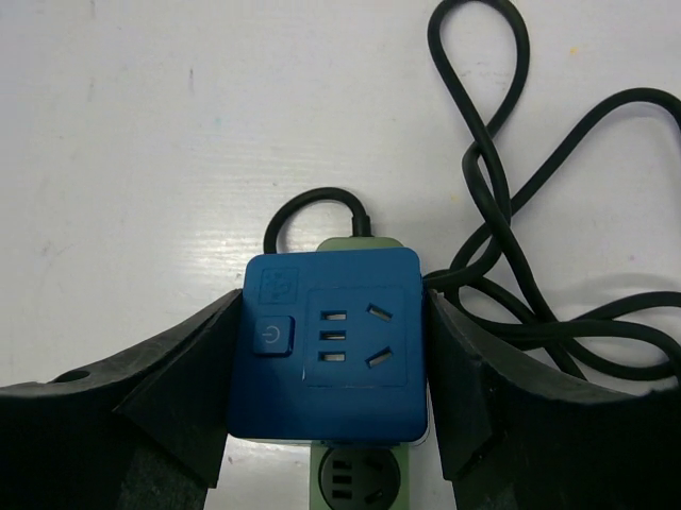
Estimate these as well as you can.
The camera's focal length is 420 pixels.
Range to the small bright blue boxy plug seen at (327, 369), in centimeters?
The depth is 11.9 cm.
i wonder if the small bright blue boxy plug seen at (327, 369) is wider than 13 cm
no
